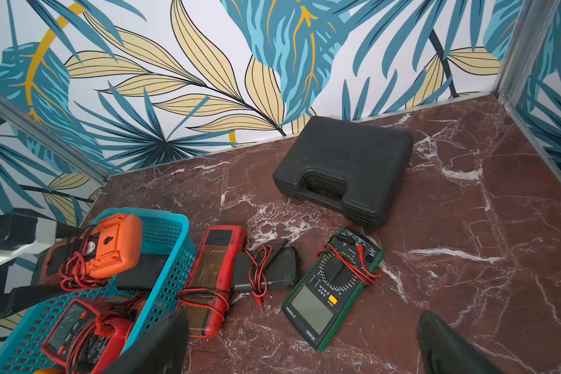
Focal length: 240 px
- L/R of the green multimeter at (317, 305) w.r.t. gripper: Right.
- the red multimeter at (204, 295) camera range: 0.409 m.
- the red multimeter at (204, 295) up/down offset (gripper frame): Down by 0.250 m.
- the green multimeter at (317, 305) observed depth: 0.366 m.
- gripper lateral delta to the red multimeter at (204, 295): Left by 0.165 m.
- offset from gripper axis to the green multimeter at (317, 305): Right by 0.026 m / down by 0.227 m.
